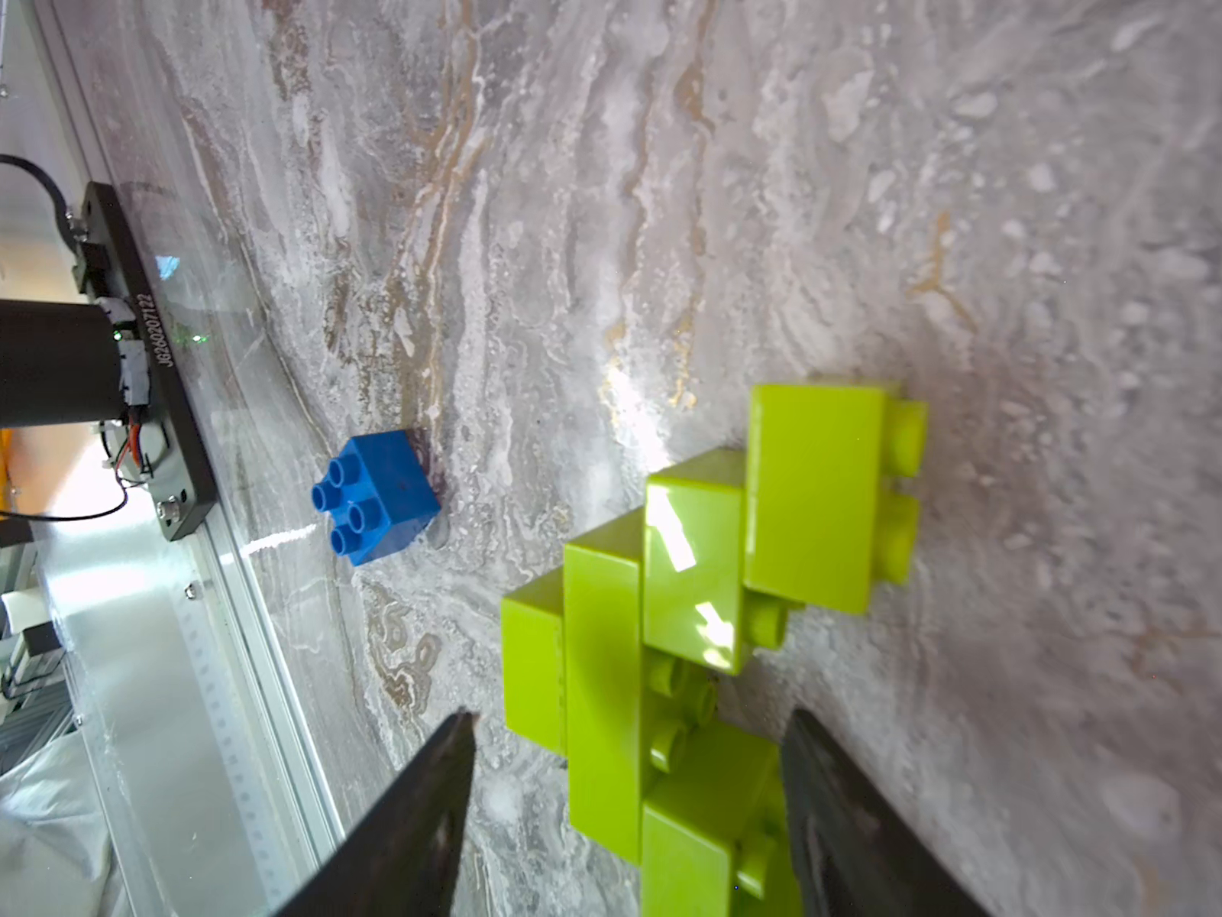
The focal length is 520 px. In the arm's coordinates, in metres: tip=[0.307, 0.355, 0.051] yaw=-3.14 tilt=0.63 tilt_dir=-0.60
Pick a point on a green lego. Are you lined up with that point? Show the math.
Green lego: at (690, 602)
Where the gripper would land if it went straight down: (647, 715)
Offset right in the picture ≈ 0.010 m
Offset up in the picture ≈ 0.025 m
Picture right, in the arm's axes = (cos(yaw), sin(yaw)) = (cos(-3.14), sin(-3.14)) = (-1.000, -0.002)
Picture up, in the arm's axes = (-sin(yaw), cos(yaw)) = (0.002, -1.000)
Move = offset right · picture right + offset up · picture up = 0.010 · (-1.000, -0.002) + 0.025 · (0.002, -1.000) = (-0.010, -0.025) m
Goal = tip + move = (0.307, 0.355) + (-0.010, -0.025) = (0.297, 0.330) m
Length of the move = √((-0.010)² + (-0.025)²) = 0.027 m
Lined up (within 0.02 m)? 0.027 ≥ 0.02, so no
